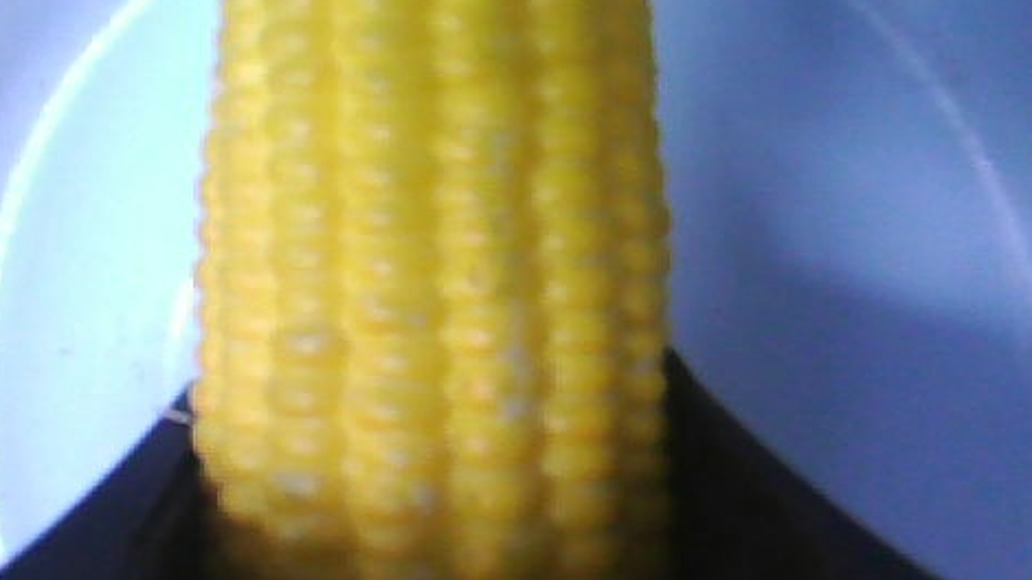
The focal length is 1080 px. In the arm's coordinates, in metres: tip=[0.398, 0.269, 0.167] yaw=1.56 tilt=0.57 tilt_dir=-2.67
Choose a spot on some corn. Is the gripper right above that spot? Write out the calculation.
Corn: at (438, 161)
Where the gripper would land: (523, 419)
Offset right in the picture ≈ 0.009 m (measured in the arm's xy plane; from this camera angle, the point appears left of the landing spot)
Offset up in the picture ≈ 0.027 m
Picture right, in the arm's axes = (cos(yaw), sin(yaw)) = (cos(1.56), sin(1.56)) = (0.011, 1.000)
Picture up, in the arm's axes = (-sin(yaw), cos(yaw)) = (-1.000, 0.011)
Move = offset right × picture right + offset up × picture up = 0.009 × (0.011, 1.000) + 0.027 × (-1.000, 0.011) = (-0.027, 0.009) m
Target = tip + move = (0.398, 0.269) + (-0.027, 0.009) = (0.371, 0.278) m
Distance to move = √((-0.027)² + 0.009²) = 0.028 m
Lined up (within 0.02 m)? 0.028 ≥ 0.02, so no
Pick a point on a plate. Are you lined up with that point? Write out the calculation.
Plate: at (888, 207)
Where the gripper would land: (523, 419)
Offset right in the picture ≈ 0.050 m
Offset up in the picture ≈ 0.028 m
Picture right, in the arm's axes = (cos(yaw), sin(yaw)) = (cos(1.56), sin(1.56)) = (0.011, 1.000)
Picture up, in the arm's axes = (-sin(yaw), cos(yaw)) = (-1.000, 0.011)
Move = offset right × picture right + offset up × picture up = 0.050 × (0.011, 1.000) + 0.028 × (-1.000, 0.011) = (-0.027, 0.050) m
Target = tip + move = (0.398, 0.269) + (-0.027, 0.050) = (0.371, 0.319) m
Distance to move = √((-0.027)² + 0.050²) = 0.057 m
Lined up (within 0.02 m)? 0.057 ≥ 0.02, so no
